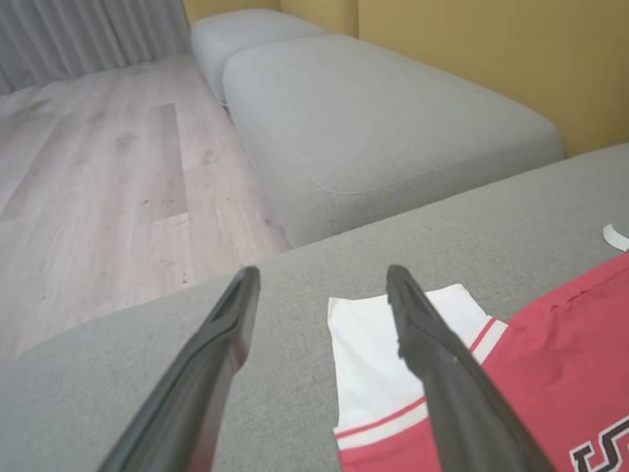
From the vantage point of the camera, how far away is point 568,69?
2.066 feet

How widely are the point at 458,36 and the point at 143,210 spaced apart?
1.13 meters

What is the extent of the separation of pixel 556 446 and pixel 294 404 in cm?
18.4

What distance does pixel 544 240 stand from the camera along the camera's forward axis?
1.115 feet

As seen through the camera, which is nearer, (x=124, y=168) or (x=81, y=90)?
(x=124, y=168)

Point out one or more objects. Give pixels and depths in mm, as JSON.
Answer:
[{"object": "white sleeve", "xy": [373, 341], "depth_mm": 272}]

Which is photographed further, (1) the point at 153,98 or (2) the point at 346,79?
(1) the point at 153,98

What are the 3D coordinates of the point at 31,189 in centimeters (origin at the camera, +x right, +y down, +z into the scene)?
(-121.1, -20.2, 135.9)

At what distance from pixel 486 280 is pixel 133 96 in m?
2.53

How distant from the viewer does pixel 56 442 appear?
0.25 meters

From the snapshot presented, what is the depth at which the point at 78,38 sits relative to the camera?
269.2cm

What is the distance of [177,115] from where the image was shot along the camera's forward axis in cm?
181.8

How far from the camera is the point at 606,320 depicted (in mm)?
259

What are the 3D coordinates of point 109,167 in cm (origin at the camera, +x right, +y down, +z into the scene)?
(-90.8, -30.4, 143.1)

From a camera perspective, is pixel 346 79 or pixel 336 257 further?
pixel 346 79

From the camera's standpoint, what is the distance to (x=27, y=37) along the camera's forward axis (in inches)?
101.28

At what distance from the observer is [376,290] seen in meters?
0.32

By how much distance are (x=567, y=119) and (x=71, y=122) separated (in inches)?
94.42
